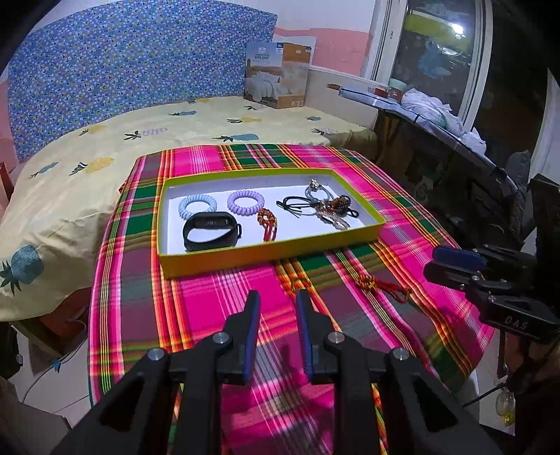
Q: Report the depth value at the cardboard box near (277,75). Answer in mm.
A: 1135
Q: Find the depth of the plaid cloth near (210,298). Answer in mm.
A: 190
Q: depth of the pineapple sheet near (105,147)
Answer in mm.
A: 585
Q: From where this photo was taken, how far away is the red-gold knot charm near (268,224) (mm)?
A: 267
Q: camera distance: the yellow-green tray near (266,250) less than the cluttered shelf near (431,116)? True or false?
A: true
